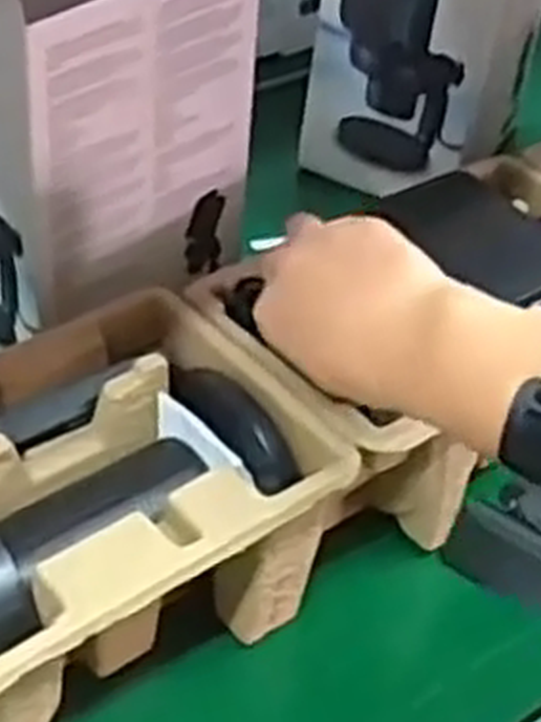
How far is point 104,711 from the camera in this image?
0.541 meters

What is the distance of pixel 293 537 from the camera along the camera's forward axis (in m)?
0.522

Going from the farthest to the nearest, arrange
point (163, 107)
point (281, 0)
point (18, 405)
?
point (281, 0)
point (163, 107)
point (18, 405)

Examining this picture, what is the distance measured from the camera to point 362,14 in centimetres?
77.7

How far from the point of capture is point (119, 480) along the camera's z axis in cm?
54.5

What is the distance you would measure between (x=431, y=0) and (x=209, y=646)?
1.369 ft

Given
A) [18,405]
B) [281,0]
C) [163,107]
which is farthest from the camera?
[281,0]

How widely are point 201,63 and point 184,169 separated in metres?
0.061

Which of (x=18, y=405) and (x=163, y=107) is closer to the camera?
(x=18, y=405)

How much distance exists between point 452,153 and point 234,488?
0.386m

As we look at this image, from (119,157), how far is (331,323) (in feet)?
0.590

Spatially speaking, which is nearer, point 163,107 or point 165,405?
point 165,405

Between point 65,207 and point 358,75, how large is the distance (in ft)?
0.949

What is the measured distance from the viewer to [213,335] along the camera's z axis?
563 millimetres

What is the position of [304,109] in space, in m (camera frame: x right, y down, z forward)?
(0.023, -0.172, 0.835)

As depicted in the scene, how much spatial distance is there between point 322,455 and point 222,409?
5.0 cm

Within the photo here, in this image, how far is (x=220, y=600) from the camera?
1.848 feet

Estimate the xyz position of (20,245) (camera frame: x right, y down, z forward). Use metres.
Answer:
(-0.124, -0.057, 0.604)

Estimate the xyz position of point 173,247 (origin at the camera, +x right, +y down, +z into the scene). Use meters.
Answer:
(-0.054, -0.063, 0.674)

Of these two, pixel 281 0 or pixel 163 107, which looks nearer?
pixel 163 107

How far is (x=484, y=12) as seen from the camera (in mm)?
740

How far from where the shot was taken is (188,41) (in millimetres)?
599

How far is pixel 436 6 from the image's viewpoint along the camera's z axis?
0.748 meters
